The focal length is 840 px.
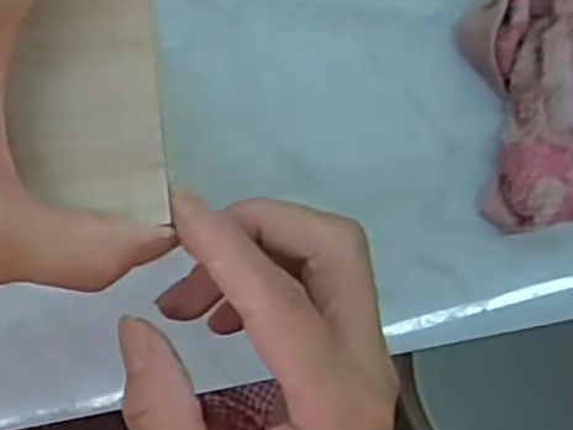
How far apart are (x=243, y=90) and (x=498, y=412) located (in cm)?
59.9

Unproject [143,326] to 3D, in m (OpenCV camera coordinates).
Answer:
(-0.045, 0.035, 0.256)

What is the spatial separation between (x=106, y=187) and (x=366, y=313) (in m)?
0.088

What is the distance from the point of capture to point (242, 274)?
0.241m

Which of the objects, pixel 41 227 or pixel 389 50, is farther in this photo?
pixel 389 50

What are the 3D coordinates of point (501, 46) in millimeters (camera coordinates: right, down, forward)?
(90, -70, 370)

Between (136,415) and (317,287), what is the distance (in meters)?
0.068

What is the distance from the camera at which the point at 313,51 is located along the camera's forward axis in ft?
1.257

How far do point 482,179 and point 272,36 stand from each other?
0.113 meters

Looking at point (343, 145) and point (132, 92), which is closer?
point (132, 92)

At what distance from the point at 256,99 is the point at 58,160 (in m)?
0.149

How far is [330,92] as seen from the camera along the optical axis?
38.1cm

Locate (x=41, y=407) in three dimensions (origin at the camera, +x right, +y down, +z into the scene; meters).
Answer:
(-0.110, 0.085, 0.359)

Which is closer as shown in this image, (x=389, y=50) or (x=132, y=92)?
(x=132, y=92)

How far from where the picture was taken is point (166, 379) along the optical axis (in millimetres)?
249

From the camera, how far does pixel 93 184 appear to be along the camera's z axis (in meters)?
0.246

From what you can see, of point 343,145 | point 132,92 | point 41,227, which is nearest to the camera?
point 41,227

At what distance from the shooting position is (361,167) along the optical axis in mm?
377

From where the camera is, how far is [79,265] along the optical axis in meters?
0.229

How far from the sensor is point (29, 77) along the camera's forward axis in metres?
0.247

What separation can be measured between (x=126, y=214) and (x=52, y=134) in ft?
0.110

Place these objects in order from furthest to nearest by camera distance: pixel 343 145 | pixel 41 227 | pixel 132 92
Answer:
pixel 343 145 → pixel 132 92 → pixel 41 227

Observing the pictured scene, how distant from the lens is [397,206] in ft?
1.239
